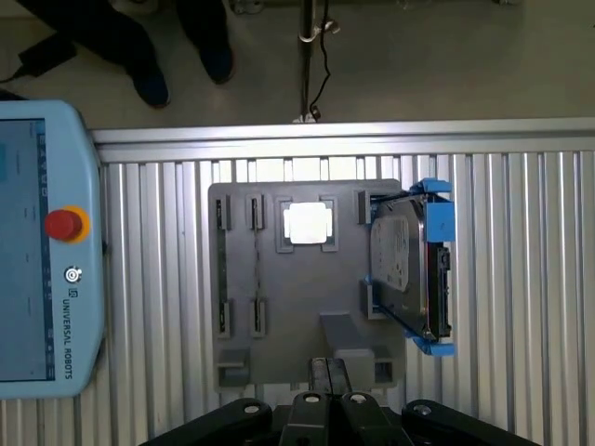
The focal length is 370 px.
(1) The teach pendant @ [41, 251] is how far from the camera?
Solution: About 0.360m from the camera.
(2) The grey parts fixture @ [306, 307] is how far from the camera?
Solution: About 0.393m from the camera.
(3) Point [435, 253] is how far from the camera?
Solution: About 0.243m from the camera.
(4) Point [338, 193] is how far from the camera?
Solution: About 0.391m from the camera.
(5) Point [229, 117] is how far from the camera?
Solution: About 1.230m from the camera.
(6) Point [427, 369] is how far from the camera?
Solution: About 0.403m from the camera.
